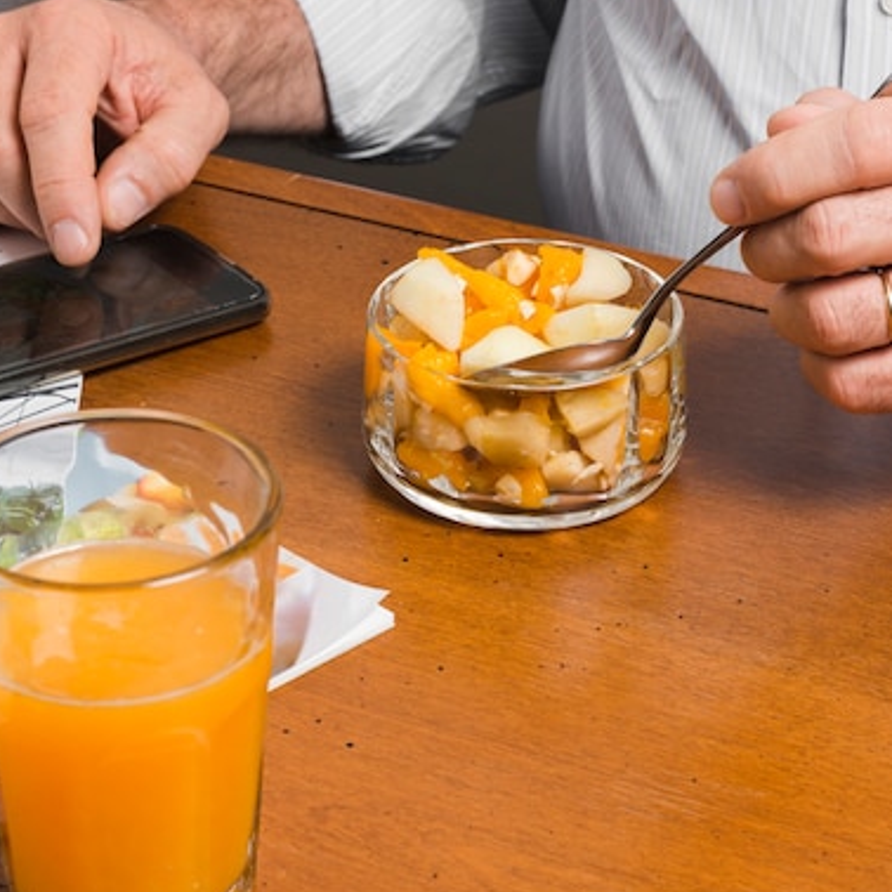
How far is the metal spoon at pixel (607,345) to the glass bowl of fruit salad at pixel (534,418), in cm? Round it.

~4 centimetres.

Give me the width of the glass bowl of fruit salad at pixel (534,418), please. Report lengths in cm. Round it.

~10 centimetres.

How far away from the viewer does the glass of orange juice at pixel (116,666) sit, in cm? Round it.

~67 centimetres.

